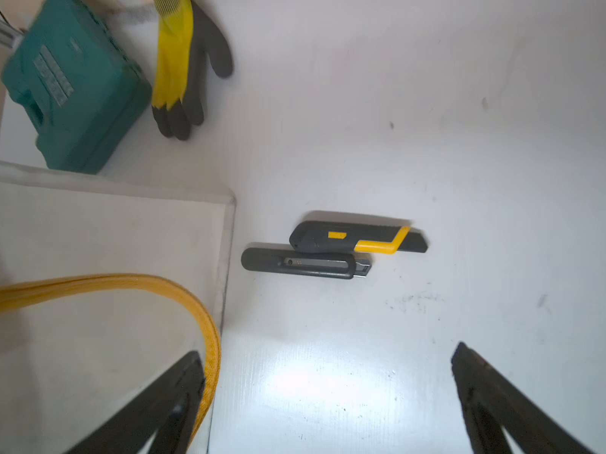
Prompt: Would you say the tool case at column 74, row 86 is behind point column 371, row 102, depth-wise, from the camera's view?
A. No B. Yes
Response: B

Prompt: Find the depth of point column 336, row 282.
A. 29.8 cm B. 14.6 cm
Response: A

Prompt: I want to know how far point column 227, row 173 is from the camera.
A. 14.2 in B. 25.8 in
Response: A

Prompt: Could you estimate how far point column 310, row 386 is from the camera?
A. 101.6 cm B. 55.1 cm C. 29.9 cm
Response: C

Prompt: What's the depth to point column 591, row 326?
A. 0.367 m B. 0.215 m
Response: B

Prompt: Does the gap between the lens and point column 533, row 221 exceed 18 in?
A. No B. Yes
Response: A

